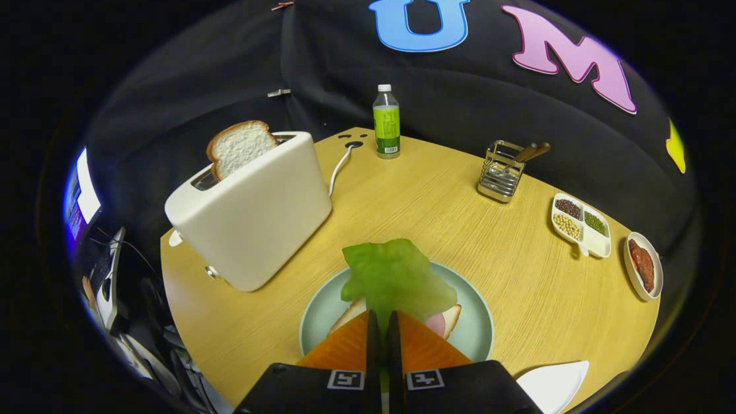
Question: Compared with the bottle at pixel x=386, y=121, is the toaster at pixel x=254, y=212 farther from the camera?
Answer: no

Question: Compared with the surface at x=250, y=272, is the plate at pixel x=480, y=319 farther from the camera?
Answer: no

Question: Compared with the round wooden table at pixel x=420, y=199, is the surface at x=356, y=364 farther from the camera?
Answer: no

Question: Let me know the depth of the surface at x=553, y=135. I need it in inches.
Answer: About 14.2 inches.

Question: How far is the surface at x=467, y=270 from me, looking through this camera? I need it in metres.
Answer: Somewhere near 0.249 metres.

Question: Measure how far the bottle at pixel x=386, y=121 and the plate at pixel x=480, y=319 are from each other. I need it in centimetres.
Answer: Just about 47.0 centimetres.

